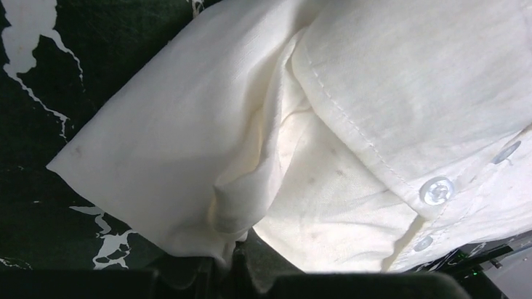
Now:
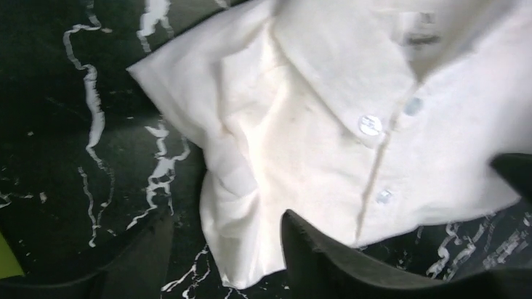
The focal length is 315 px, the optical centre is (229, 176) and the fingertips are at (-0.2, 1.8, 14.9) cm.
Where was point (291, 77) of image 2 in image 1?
[314, 126]
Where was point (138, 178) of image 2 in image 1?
[76, 262]
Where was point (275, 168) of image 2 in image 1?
[279, 225]
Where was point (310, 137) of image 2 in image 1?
[335, 199]
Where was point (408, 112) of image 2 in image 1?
[496, 160]
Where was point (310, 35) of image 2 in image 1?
[376, 86]
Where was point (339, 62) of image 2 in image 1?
[419, 130]
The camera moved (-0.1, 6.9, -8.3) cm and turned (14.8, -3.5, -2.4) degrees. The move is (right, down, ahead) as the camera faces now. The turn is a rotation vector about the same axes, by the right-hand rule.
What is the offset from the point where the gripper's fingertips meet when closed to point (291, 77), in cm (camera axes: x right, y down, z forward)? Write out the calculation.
In image 1: (314, 126)
Lens distortion: small
With the camera's turn undone = (314, 126) rotated by (-14.8, 3.5, 2.4) degrees = (335, 212)
Disparity in y = 212 − 77 = 135 px
Pixels from centre = 212 − 176 = 36 px
Depth = (focal length × move down − pixels from centre × move ahead) ÷ disparity = (315 × 6.9 − 36 × (-8.3)) ÷ 135 = (2173.5 − (-298.8)) ÷ 135 = 2472.3 ÷ 135 = 18.3 cm
Right of the camera = (x − centre x) × depth ÷ focal length = (291 − 229) × 18.3 ÷ 315 = 3.6 cm
Down from the camera = (y − centre y) × depth ÷ focal length = (77 − 176) × 18.3 ÷ 315 = -5.8 cm
From the fingertips = (right, down, depth) − fingertips = (3.6, -5.8, 18.3) − (-0.2, 1.8, 14.9) = (3.8, -7.6, 3.4) cm
If I closed now, would that point be between the fingertips? no
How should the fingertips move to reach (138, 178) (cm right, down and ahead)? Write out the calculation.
In image 1: (76, 262)
Lens distortion: small
With the camera's turn undone = (76, 262) rotated by (-14.8, 3.5, 2.4) degrees = (79, 347)
Disparity in y = 347 − 178 = 169 px
Pixels from centre = 347 − 176 = 171 px
Depth = (focal length × move down − pixels from centre × move ahead) ÷ disparity = (315 × 6.9 − 171 × (-8.3)) ÷ 169 = (2173.5 − (-1419.3)) ÷ 169 = 3592.8 ÷ 169 = 21.3 cm
Right of the camera = (x − centre x) × depth ÷ focal length = (138 − 229) × 21.3 ÷ 315 = -6.2 cm
Down from the camera = (y − centre y) × depth ÷ focal length = (178 − 176) × 21.3 ÷ 315 = 0.1 cm
From the fingertips = (right, down, depth) − fingertips = (-6.2, 0.1, 21.3) − (-0.2, 1.8, 14.9) = (-6.0, -1.7, 6.4) cm
If I closed now, would that point be between the fingertips? no
